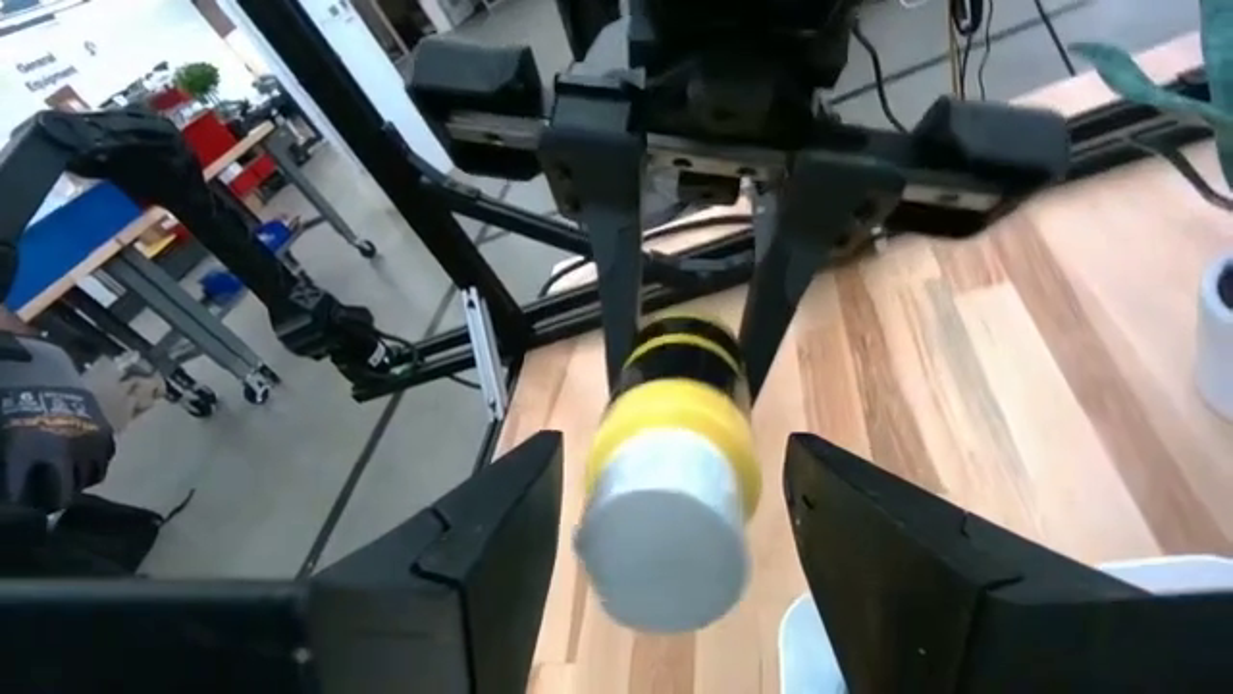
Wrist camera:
the white cap at (661,550) grasp width (m) = 0.025
